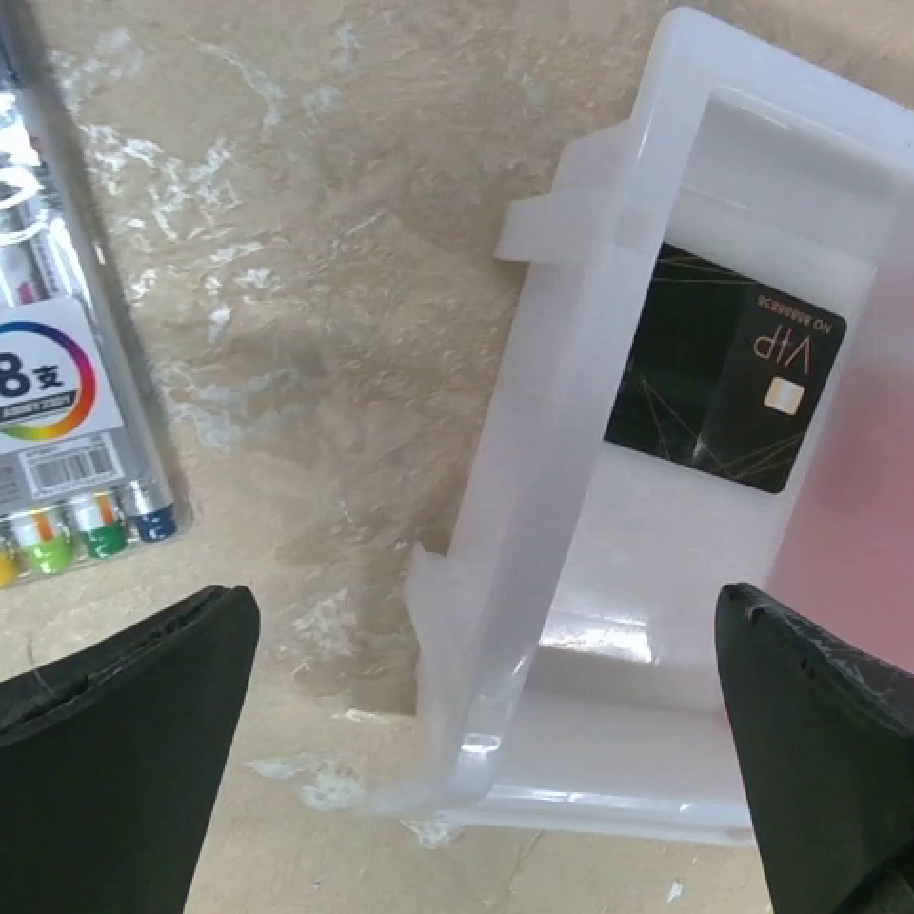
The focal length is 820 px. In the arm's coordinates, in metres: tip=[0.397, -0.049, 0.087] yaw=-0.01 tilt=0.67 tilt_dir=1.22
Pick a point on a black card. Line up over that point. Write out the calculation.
Black card: pixel (734, 353)
Spot straight below the gripper: (481, 603)
Gap right in the image ≈ 0.086 m
Gap up in the image ≈ 0.040 m
Image right, in the arm's axes = (cos(yaw), sin(yaw)) = (cos(-0.01), sin(-0.01)) = (1.000, -0.010)
Image up, in the arm's axes = (-sin(yaw), cos(yaw)) = (0.010, 1.000)
Move = gap right * image right + gap up * image up = 0.086 * (1.000, -0.010) + 0.040 * (0.010, 1.000) = (0.086, 0.039) m
Target = tip + move = (0.397, -0.049) + (0.086, 0.039) = (0.483, -0.010) m
Length of the move = sqrt(0.086^2 + 0.039^2) = 0.094 m
Lined up before moving (within 0.02 m)? 0.094 >= 0.02, so no
